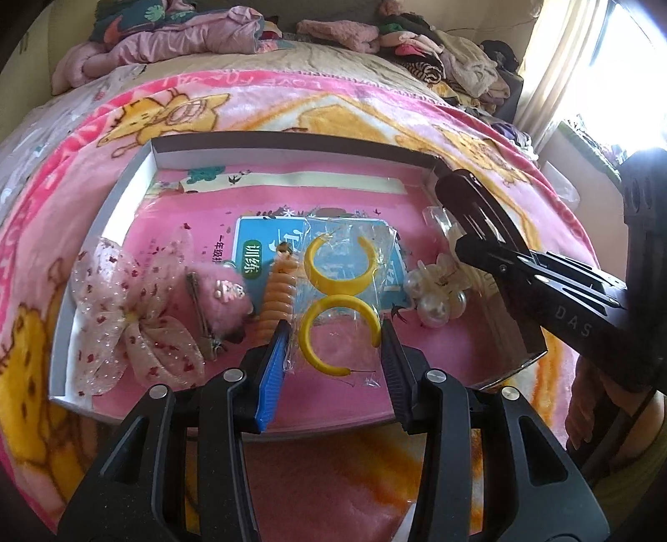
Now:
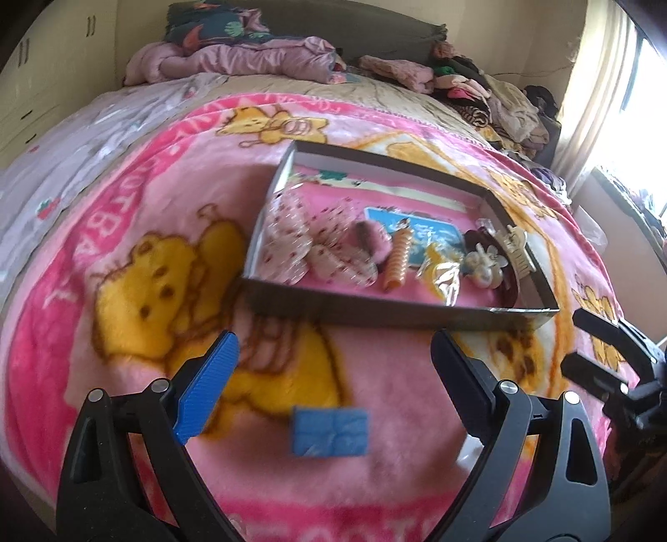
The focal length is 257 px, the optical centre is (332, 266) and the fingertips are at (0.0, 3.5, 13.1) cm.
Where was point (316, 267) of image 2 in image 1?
[132, 361]
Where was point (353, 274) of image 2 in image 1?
[174, 376]
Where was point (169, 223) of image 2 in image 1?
[31, 290]
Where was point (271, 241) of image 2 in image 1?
[85, 325]
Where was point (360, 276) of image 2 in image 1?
[187, 374]
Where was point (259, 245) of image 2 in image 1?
[74, 335]
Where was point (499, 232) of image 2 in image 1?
[456, 224]
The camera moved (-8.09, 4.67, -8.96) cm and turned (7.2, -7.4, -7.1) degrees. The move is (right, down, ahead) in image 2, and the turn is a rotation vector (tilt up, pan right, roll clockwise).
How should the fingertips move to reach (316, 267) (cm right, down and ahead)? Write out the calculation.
In image 1: (132, 361)
Lens distortion: too large to triangulate
Depth ~ 18.8 cm
Right of the camera = (x - centre x) * depth / focal length = (316 - 332) * 18.8 / 257 = -1.2 cm
Down from the camera = (y - centre y) * depth / focal length = (267 - 266) * 18.8 / 257 = 0.1 cm
Offset = (right, down, depth) - fingertips = (-1.2, 0.1, 18.8) - (0.0, 3.5, 13.1) = (-1.2, -3.4, 5.7) cm
Would the fingertips close on that exact spot? no
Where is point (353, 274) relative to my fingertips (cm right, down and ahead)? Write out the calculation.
In image 1: (174, 376)
Lens distortion: too large to triangulate
Depth ~ 18.4 cm
Right of the camera = (x - centre x) * depth / focal length = (353 - 332) * 18.4 / 257 = 1.5 cm
Down from the camera = (y - centre y) * depth / focal length = (274 - 266) * 18.4 / 257 = 0.6 cm
Offset = (right, down, depth) - fingertips = (1.5, 0.6, 18.4) - (0.0, 3.5, 13.1) = (1.5, -2.9, 5.3) cm
Would the fingertips close on that exact spot? no
